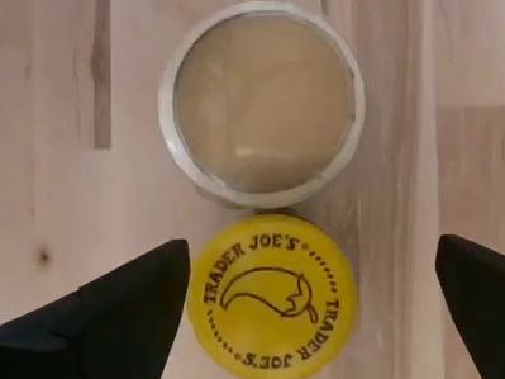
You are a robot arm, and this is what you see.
Q: Where in the image can you see the tan jar?
A: x=263, y=99
Q: How wide is the yellow jar at x=271, y=295, so I know how far to open the claw, in cm?
A: 4.7cm.
